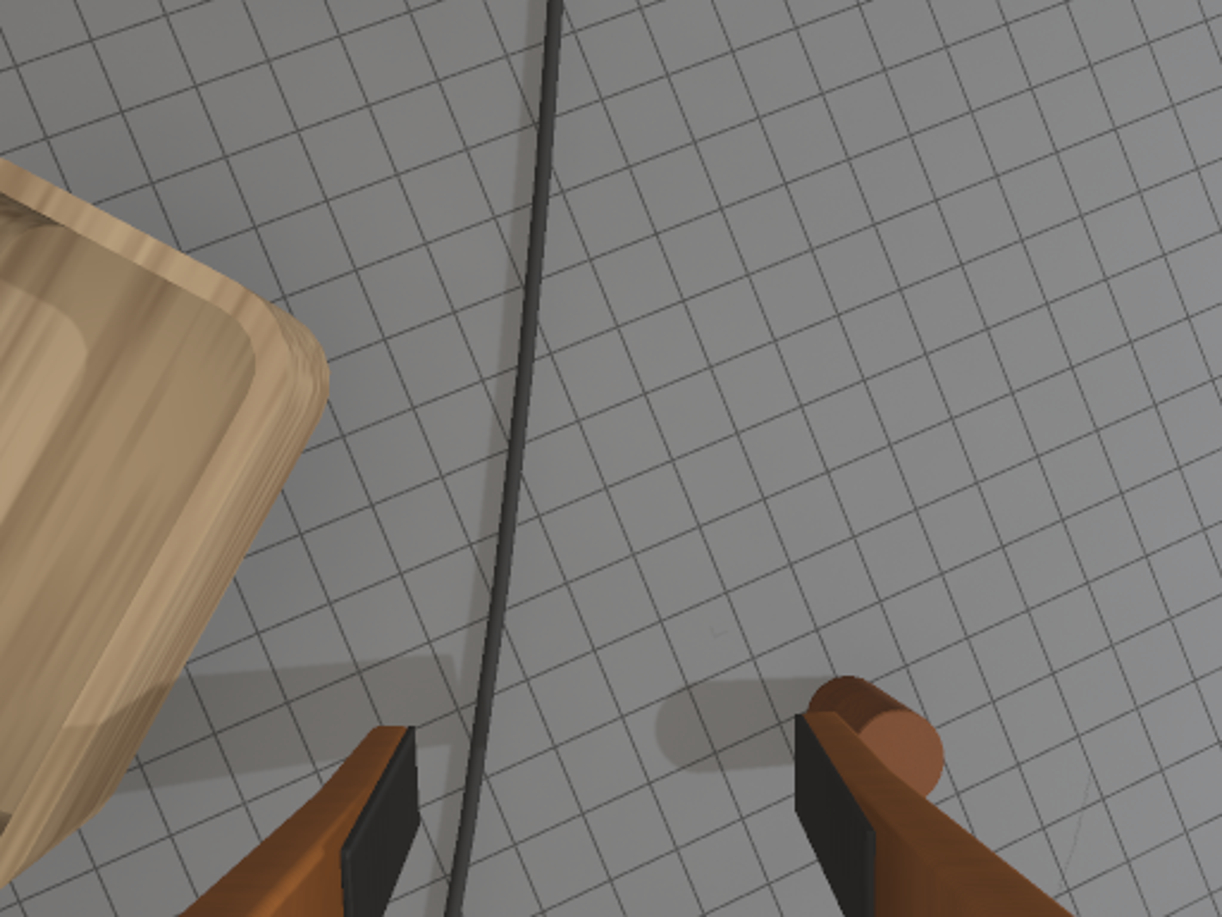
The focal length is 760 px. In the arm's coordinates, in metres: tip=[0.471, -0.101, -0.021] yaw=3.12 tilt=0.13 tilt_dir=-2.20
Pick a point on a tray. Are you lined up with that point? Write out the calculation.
Tray: pixel (115, 485)
Going straight down, the gripper lands at: (590, 694)
Error right in the image ≈ -0.099 m
Error up in the image ≈ 0.050 m
Image right, in the arm's axes = (cos(yaw), sin(yaw)) = (cos(3.12), sin(3.12)) = (-1.000, 0.022)
Image up, in the arm's axes = (-sin(yaw), cos(yaw)) = (-0.022, -1.000)
Move = error right × image right + error up × image up = -0.099 × (-1.000, 0.022) + 0.050 × (-0.022, -1.000) = (0.098, -0.052) m
New position = tip + move = (0.471, -0.101) + (0.098, -0.052) = (0.569, -0.153) m
Length of the move = √(0.098² + (-0.052)²) = 0.111 m
Lined up (within 0.02 m)? 0.111 ≥ 0.02, so no
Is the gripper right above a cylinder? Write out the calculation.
Cylinder: pixel (886, 729)
Going straight down, the gripper lands at: (590, 694)
Error right in the image ≈ 0.058 m
Error up in the image ≈ -0.002 m
Image right, in the arm's axes = (cos(yaw), sin(yaw)) = (cos(3.12), sin(3.12)) = (-1.000, 0.022)
Image up, in the arm's axes = (-sin(yaw), cos(yaw)) = (-0.022, -1.000)
Move = error right × image right + error up × image up = 0.058 × (-1.000, 0.022) + (-0.002) × (-0.022, -1.000) = (-0.058, 0.003) m
New position = tip + move = (0.471, -0.101) + (-0.058, 0.003) = (0.413, -0.098) m
Length of the move = √((-0.058)² + 0.003²) = 0.058 m
Lined up (within 0.02 m)? 0.058 ≥ 0.02, so no
